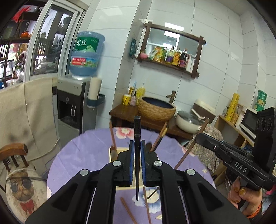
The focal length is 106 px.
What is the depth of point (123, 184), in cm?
6.3
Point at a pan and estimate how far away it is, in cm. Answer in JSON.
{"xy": [188, 120], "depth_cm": 81.9}
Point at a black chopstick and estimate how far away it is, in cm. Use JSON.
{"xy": [137, 131], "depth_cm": 10.8}
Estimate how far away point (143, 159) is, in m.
0.081
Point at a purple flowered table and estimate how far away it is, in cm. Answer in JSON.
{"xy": [77, 155], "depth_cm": 38.4}
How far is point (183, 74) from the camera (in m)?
1.102
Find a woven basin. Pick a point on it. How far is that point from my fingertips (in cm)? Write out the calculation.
Where the fingertips would meet: at (137, 143), depth: about 13.1 cm
Woven basin: at (157, 110), depth: about 86.7 cm
Ahead = object depth - fingertip depth = 86.7 - 13.1 = 73.6 cm
Right of the fingertips: about 16.1 cm
Down from the fingertips: about -7.9 cm
Total distance = sqrt(ahead^2 + right^2 + down^2) = sqrt(73.6^2 + 16.1^2 + (-7.9)^2) = 75.8 cm
